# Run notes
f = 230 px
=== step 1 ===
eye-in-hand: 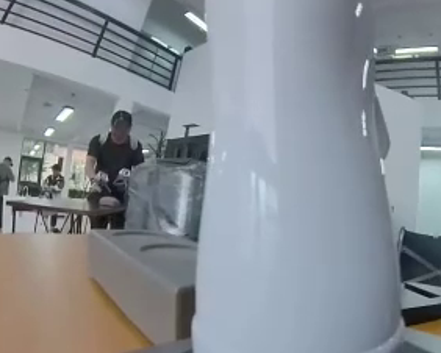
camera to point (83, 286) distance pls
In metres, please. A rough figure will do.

roughly 0.44 m

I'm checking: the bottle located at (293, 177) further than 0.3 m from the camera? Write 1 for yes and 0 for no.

0

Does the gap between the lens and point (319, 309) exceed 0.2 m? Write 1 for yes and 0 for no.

0

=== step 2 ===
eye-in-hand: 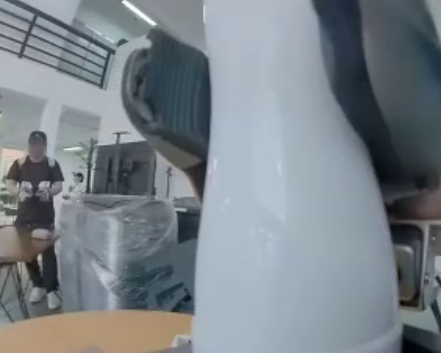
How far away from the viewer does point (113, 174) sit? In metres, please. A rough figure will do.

roughly 4.25 m

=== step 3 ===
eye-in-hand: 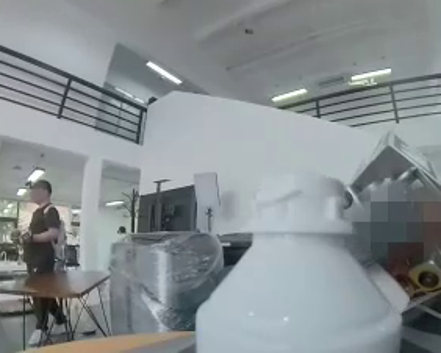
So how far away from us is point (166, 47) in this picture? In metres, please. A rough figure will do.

roughly 7.53 m

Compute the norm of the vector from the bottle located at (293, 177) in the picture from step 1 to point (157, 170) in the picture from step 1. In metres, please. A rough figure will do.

roughly 1.85 m

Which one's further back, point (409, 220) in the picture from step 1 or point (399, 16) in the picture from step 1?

point (399, 16) in the picture from step 1

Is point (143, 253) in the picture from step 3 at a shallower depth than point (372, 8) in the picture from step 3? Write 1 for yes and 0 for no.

1

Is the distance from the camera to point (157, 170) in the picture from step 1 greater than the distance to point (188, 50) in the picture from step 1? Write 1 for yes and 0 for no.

0

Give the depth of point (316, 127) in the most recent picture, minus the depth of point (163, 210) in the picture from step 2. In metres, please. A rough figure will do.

1.46 m

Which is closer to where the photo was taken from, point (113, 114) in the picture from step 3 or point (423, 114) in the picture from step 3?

point (423, 114) in the picture from step 3

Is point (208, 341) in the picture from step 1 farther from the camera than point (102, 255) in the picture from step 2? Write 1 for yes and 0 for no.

0

